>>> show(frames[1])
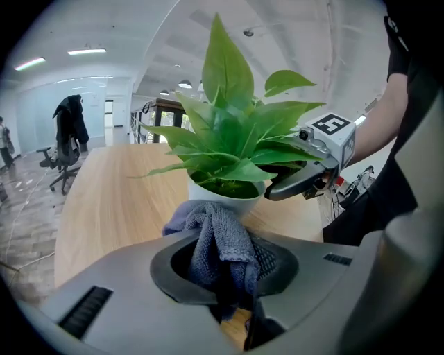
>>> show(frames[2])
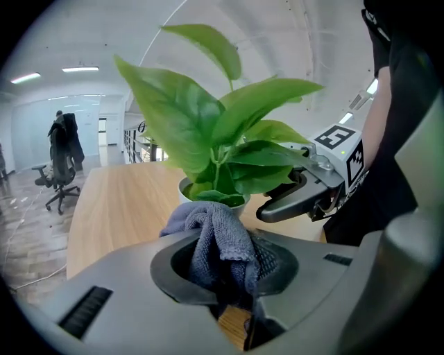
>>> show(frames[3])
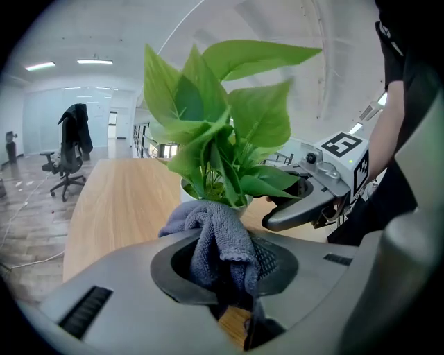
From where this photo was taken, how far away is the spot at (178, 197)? 26.8 cm.
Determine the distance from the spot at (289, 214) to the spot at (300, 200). 2.8 cm.
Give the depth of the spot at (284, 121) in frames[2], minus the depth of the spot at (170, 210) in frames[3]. 452.0 cm.
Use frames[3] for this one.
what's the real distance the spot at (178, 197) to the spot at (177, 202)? 1.9 cm.
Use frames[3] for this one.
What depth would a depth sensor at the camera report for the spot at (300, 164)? 17.9 cm.
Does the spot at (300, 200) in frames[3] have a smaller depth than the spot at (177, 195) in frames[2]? Yes.
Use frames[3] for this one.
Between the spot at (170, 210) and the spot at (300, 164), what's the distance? 29.0 cm.
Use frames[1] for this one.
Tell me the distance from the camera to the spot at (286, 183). 13.6 cm.
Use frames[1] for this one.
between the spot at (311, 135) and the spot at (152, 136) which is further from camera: The spot at (152, 136).
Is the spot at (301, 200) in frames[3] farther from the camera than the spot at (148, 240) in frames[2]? No.
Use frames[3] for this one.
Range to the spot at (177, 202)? 25.1 cm.
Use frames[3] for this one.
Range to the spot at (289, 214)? 10.6 cm.
